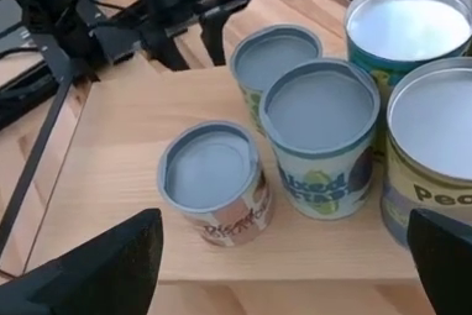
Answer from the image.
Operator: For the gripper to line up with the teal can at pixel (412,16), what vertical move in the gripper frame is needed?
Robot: Move 2.0 inches up.
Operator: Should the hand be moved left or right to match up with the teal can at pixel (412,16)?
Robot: The answer is right.
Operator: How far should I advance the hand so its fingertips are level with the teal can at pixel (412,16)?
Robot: 5.4 inches.
